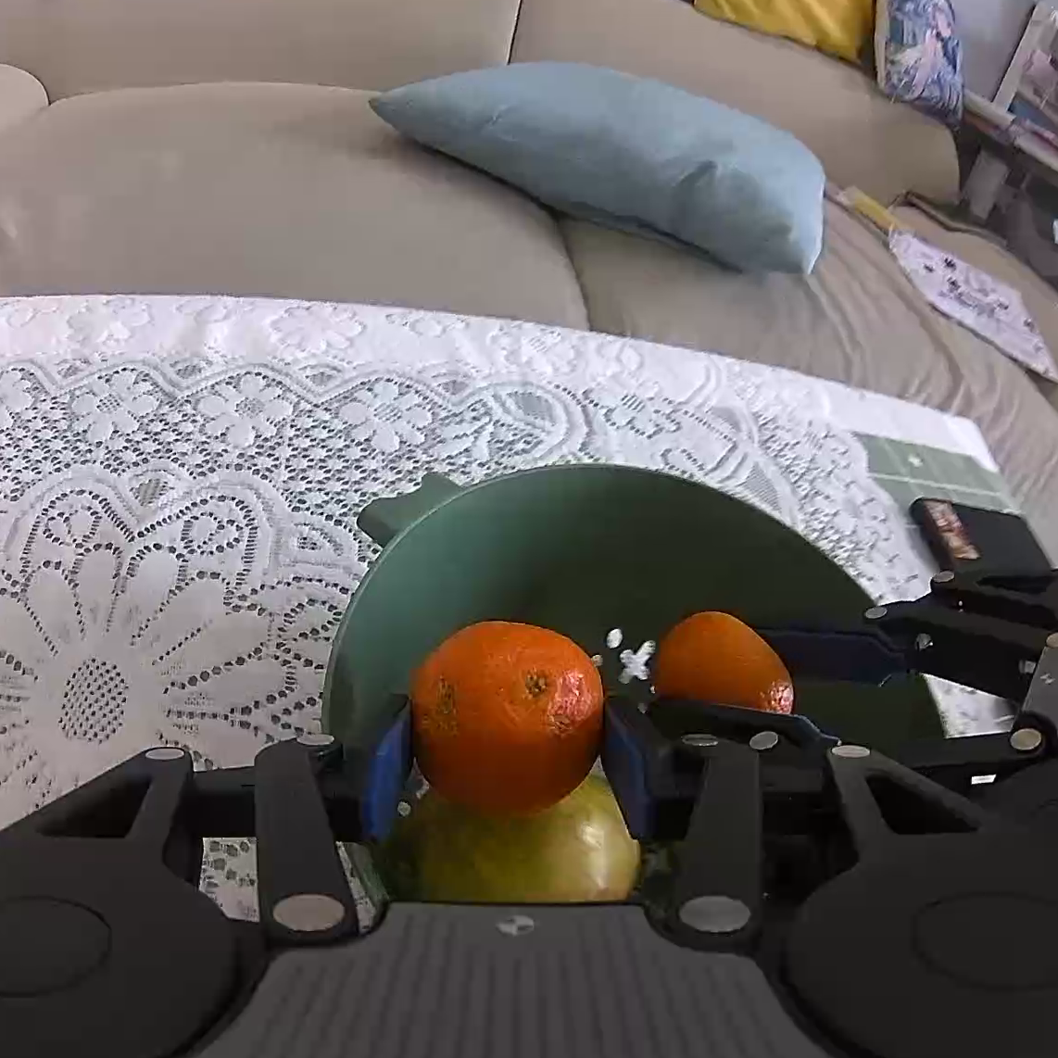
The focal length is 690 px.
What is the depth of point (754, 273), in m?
0.61
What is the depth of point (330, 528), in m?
0.30
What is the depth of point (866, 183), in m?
1.10
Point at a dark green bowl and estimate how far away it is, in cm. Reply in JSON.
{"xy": [580, 549], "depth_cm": 25.0}
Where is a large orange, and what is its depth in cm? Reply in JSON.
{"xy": [508, 699], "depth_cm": 13.4}
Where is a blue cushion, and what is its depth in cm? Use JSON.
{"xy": [610, 147], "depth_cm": 55.0}
